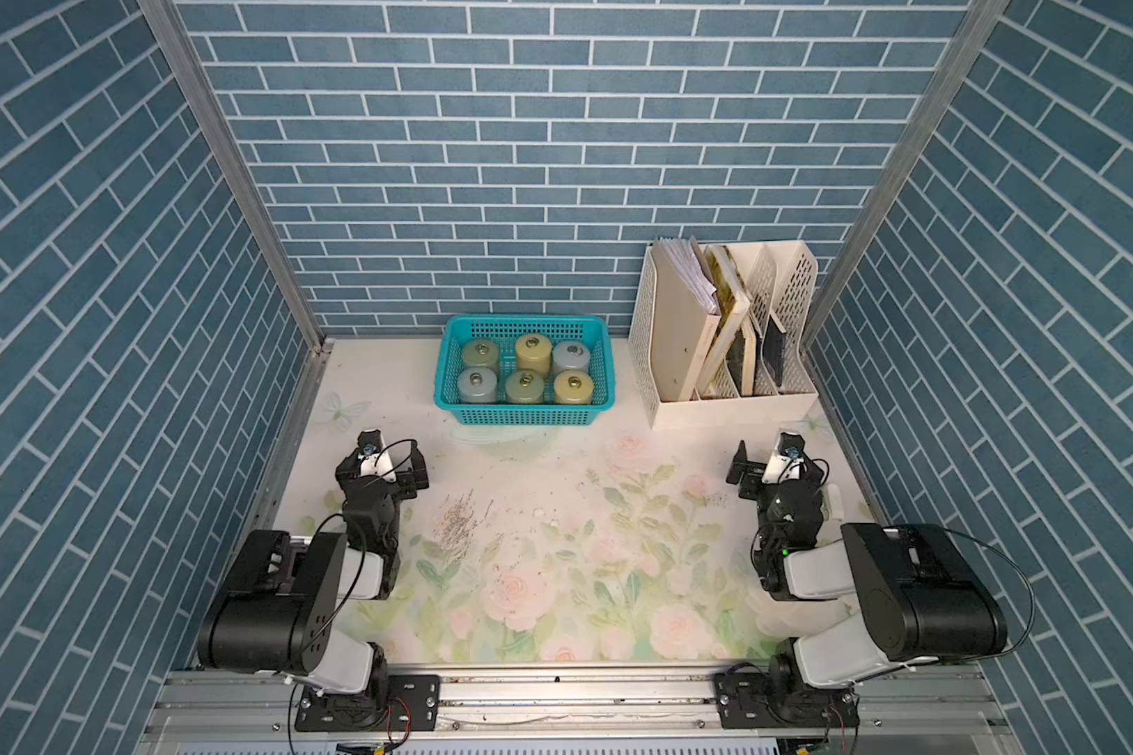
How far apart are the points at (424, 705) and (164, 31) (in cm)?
105.9
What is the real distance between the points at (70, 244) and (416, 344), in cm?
70.8
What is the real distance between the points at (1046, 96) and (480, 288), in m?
0.96
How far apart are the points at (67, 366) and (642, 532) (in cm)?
86.6
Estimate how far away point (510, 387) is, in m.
1.04
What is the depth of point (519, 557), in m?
0.90
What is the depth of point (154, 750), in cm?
72.0
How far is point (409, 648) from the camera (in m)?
0.80
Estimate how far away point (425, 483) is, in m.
0.87
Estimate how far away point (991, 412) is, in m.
0.76
